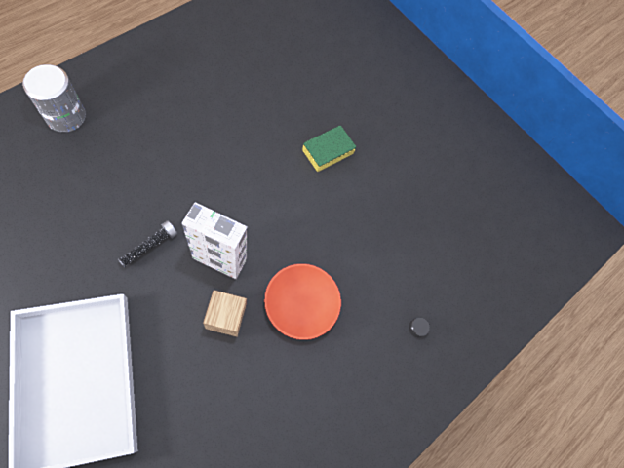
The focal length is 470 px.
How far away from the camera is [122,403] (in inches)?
29.38

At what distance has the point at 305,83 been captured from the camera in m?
1.022

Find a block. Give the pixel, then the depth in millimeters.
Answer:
[224,313], 767 millimeters

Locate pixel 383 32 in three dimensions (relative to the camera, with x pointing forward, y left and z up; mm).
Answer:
(1104, -167, 471)

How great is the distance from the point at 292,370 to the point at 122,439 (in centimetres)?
28.7

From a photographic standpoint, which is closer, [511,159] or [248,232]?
[248,232]

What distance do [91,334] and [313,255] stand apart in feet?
1.332

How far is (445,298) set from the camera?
2.920 ft

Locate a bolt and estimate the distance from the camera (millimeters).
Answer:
(149, 243), 823 millimeters

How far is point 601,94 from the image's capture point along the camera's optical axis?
2.377m

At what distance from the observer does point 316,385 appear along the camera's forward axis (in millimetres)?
801

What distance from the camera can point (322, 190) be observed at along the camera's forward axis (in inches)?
36.81

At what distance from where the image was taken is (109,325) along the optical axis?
0.785 m

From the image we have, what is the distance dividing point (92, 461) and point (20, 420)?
13.6 centimetres

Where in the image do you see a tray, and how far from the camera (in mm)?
[71, 384], 745 mm

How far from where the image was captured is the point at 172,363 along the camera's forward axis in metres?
0.781

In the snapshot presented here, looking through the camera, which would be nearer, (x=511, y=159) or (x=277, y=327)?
(x=277, y=327)

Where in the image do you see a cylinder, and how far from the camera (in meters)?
[418, 327], 0.842 meters

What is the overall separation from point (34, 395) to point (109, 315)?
0.160 m

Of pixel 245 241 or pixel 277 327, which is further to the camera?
pixel 277 327

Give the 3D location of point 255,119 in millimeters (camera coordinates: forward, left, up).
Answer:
(972, 116, 237)
